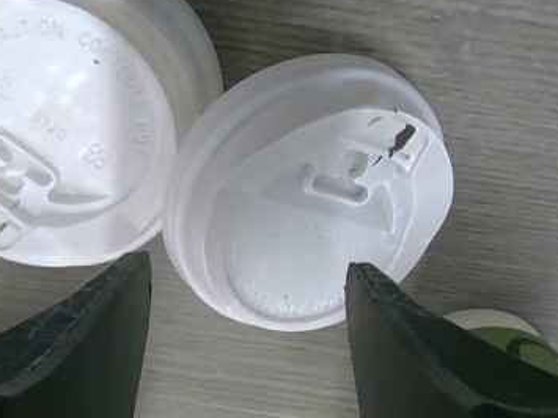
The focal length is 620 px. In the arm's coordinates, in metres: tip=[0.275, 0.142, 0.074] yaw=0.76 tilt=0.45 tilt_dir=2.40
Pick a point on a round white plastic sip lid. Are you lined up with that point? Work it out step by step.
Round white plastic sip lid: at (312, 172)
Spot straight below the gripper: (250, 228)
Offset right in the picture ≈ 0.017 m
Offset up in the picture ≈ 0.016 m
Picture right, in the arm's axes = (cos(yaw), sin(yaw)) = (cos(0.76), sin(0.76)) = (0.725, 0.689)
Picture up, in the arm's axes = (-sin(yaw), cos(yaw)) = (-0.689, 0.725)
Move = offset right * picture right + offset up * picture up = 0.017 * (0.725, 0.689) + 0.016 * (-0.689, 0.725) = (0.001, 0.023) m
Target = tip + move = (0.275, 0.142) + (0.001, 0.023) = (0.276, 0.165) m
Distance to move = sqrt(0.001^2 + 0.023^2) = 0.023 m
Lined up (within 0.02 m)? 0.023 >= 0.02, so no
